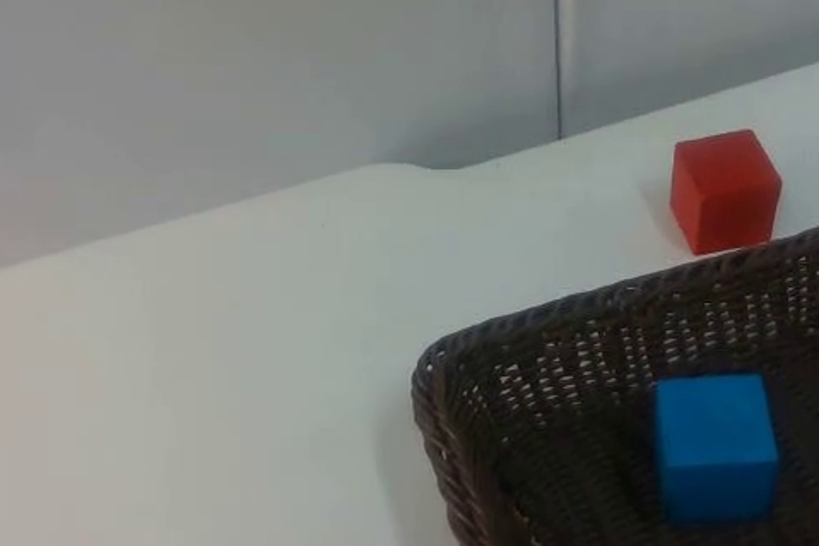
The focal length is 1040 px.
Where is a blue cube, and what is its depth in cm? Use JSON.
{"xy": [715, 445], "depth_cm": 46.8}
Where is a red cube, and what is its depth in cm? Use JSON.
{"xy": [725, 190], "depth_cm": 60.2}
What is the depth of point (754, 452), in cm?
46.5
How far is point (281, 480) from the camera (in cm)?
55.0
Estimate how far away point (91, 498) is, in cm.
54.9
